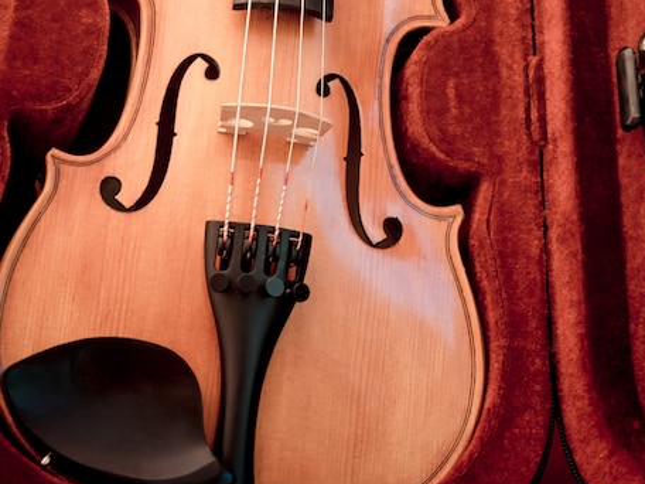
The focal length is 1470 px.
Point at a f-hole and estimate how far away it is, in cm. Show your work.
Position in the image: (354, 169)
Endpoints: (333, 74), (379, 248)
Span in pixels = sqrt((379 - 333)^2 + (248 - 74)^2) = 180 px
Physical span: about 7.4 cm
Depth = focal length * physical span / span in pixels = 1470 * 7.4 / 180 = 60.4 cm
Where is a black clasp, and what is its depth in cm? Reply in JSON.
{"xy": [644, 94], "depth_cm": 65.8}
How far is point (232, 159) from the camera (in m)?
0.586
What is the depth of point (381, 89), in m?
0.632
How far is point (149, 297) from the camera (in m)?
0.554
